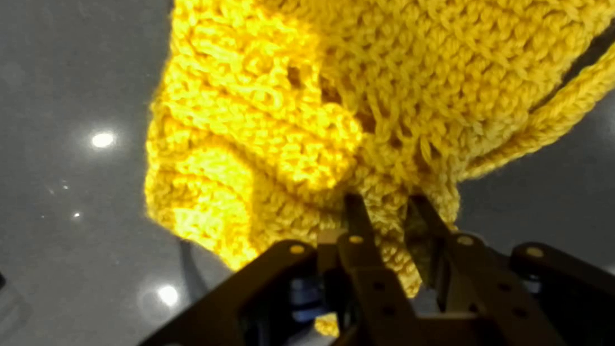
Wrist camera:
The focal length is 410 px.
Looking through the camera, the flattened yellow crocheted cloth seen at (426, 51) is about 152 mm away.
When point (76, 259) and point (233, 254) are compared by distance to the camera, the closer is point (233, 254).
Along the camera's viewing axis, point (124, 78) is 214 mm out.
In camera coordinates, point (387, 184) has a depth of 158 mm.
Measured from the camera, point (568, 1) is 139 mm away.
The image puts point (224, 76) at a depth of 166 mm.
